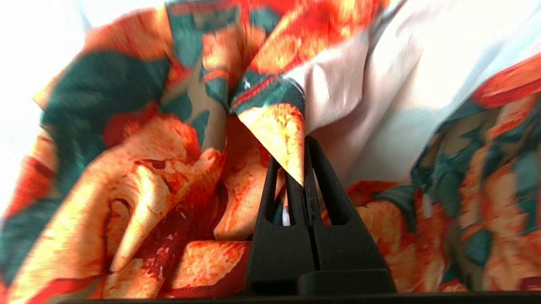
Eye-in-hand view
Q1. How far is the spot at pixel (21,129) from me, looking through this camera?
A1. 0.151 metres

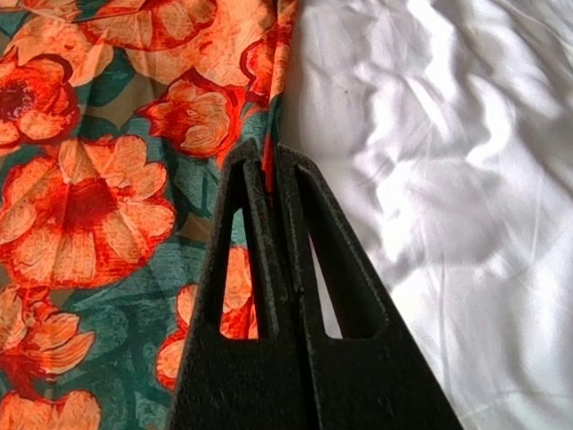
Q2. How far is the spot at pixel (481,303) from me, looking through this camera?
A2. 0.303 metres

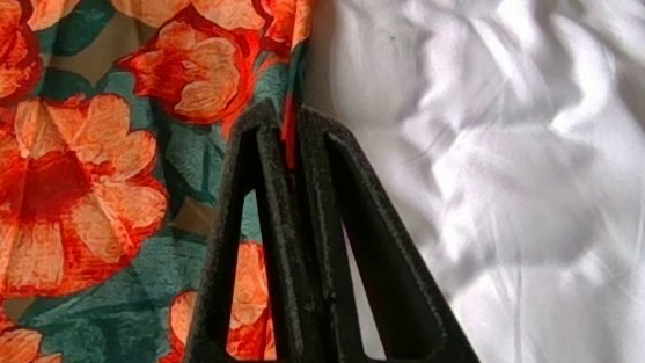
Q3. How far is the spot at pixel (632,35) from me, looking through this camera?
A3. 0.364 metres

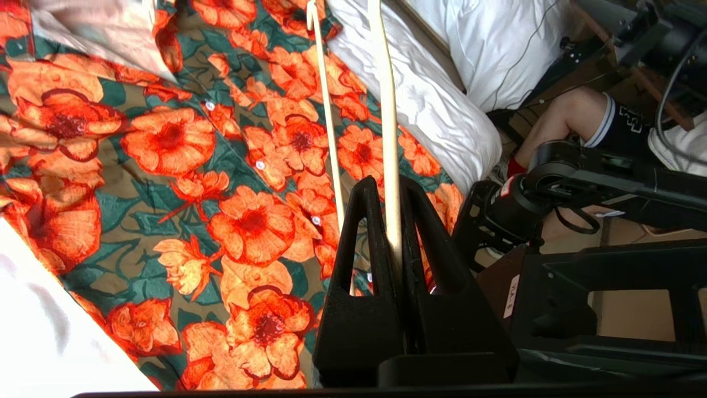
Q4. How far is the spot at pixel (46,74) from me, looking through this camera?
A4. 0.394 metres

